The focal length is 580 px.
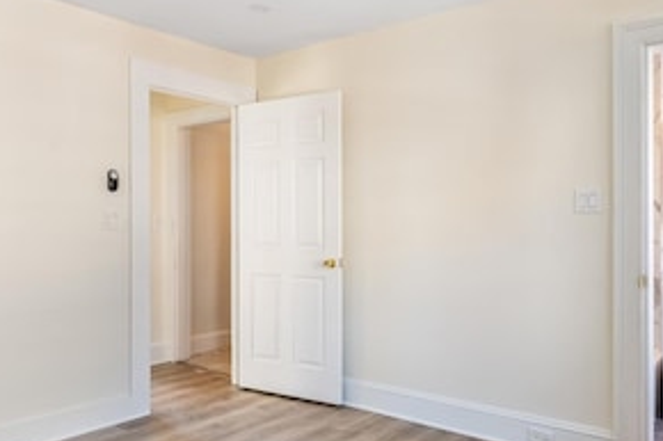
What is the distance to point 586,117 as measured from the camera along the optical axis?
316 centimetres

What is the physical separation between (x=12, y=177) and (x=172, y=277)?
2428mm

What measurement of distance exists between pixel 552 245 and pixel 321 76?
1943 millimetres

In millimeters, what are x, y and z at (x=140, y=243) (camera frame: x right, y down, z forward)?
(-1243, 152, 3560)

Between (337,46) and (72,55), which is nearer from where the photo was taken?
(72,55)

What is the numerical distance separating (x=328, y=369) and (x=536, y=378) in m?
1.32

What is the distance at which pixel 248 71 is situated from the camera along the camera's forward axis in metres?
4.43

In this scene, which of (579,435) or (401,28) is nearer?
(579,435)

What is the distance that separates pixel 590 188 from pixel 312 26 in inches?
76.3

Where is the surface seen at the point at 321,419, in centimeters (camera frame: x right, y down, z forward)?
(-9, 128, 364)

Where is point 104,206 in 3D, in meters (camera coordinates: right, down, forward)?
(-1.41, -0.08, 3.39)

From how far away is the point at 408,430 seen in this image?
137 inches

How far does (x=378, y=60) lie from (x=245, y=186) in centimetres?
131

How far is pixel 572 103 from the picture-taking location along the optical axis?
10.5 feet

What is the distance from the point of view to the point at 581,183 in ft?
10.4

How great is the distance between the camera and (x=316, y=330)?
13.1 ft

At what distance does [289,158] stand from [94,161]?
1.37 meters

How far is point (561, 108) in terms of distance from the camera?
3.23 metres

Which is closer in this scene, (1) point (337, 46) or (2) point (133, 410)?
(2) point (133, 410)

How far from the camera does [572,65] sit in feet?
10.5

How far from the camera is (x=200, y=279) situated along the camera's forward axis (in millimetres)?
5600
